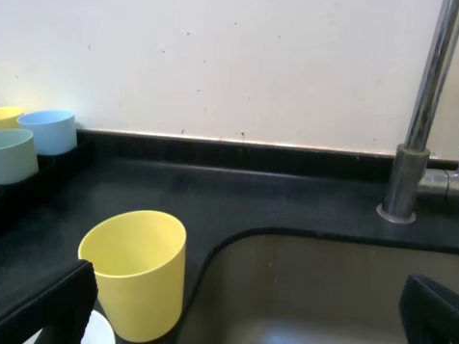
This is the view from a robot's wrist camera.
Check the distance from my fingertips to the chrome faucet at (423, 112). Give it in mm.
328 millimeters
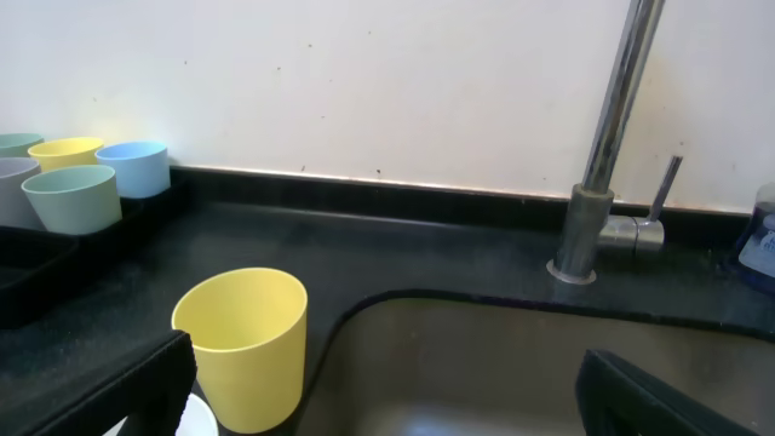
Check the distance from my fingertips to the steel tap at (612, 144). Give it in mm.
329 millimeters
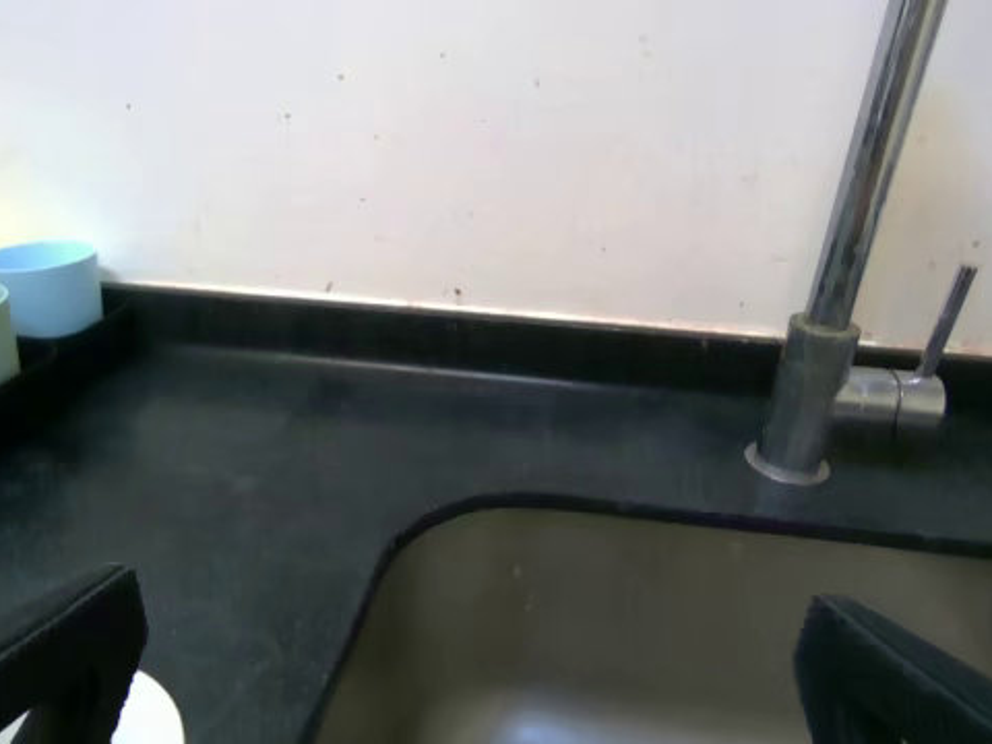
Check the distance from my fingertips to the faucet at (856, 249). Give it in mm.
329 millimeters
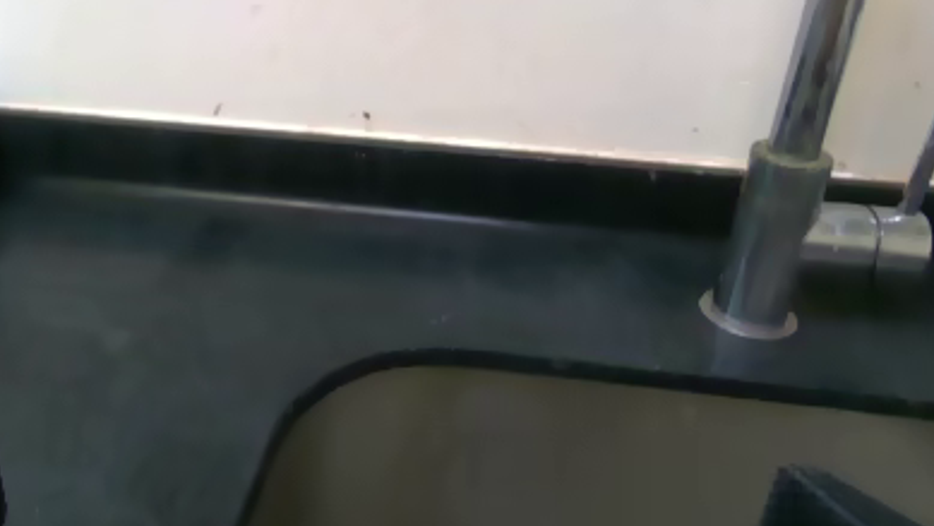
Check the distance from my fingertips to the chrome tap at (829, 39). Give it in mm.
328 millimeters
